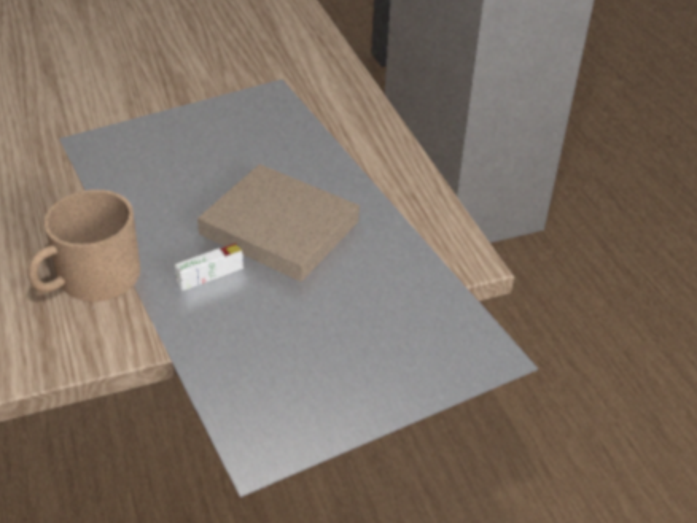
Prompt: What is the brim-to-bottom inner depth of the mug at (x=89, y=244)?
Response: 3.1 inches

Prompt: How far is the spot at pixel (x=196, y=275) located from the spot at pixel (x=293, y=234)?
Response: 4.8 inches

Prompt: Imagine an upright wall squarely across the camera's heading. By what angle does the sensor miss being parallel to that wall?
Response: 43 deg

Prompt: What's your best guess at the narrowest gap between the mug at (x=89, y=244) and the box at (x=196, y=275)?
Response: 1.7 inches

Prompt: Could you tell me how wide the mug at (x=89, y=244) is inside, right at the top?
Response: 3.4 inches

